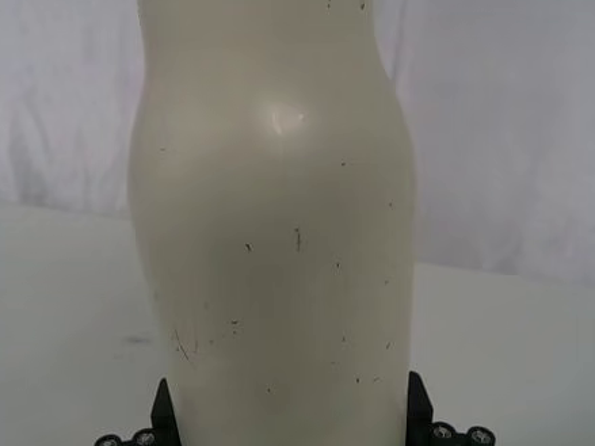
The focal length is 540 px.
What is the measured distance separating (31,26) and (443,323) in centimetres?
50.1

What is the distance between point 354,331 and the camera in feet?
0.406

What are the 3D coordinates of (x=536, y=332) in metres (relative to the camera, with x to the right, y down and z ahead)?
(0.157, 0.072, 0.359)

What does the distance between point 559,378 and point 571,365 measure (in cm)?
1.8

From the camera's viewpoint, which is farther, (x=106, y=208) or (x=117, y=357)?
(x=106, y=208)

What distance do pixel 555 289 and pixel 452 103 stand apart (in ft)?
0.547

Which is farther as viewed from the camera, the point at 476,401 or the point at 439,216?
the point at 439,216

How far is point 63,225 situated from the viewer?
0.517m

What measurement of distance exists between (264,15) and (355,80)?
2.3 cm

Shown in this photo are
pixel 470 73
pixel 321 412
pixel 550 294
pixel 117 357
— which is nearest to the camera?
pixel 321 412

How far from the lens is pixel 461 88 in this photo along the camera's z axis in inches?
17.37

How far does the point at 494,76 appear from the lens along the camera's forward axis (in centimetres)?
43.1

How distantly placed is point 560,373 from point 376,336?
0.805ft

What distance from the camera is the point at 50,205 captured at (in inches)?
25.09

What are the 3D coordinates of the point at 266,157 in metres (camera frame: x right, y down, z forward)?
(-0.006, -0.012, 0.102)

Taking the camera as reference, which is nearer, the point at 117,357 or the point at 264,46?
the point at 264,46

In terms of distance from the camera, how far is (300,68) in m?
0.101

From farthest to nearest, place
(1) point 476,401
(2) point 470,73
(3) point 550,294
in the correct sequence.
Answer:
(2) point 470,73 > (3) point 550,294 > (1) point 476,401

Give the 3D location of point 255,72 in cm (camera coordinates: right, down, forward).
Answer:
(-0.8, -2.8, 10.0)

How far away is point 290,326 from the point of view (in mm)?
118

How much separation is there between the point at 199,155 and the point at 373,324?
0.057 m

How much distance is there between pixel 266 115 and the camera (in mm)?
101

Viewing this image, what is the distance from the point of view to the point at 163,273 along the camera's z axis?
4.70 inches
